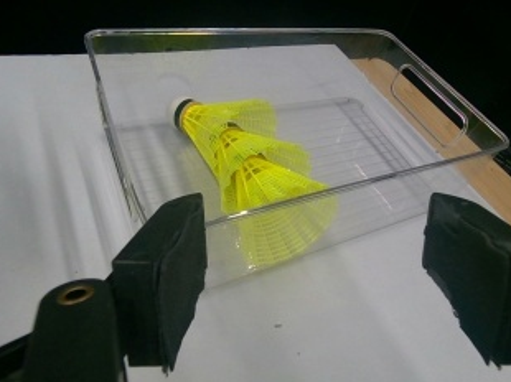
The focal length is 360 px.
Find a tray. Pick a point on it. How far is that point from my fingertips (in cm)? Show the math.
Where the fingertips would meet: pixel (312, 215), depth ≈ 11.2 cm
Tray: pixel (394, 137), depth ≈ 36.5 cm
Forward = object depth − fingertip depth = 36.5 − 11.2 = 25.3 cm
Right of the fingertips ≈ 10.4 cm
Down from the fingertips ≈ -6.4 cm
Total distance = √(forward² + right² + down²) = √(25.3² + 10.4² + (-6.4)²) = 28.1 cm
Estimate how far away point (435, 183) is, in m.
0.249
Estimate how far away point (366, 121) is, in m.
0.371
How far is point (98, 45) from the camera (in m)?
0.218
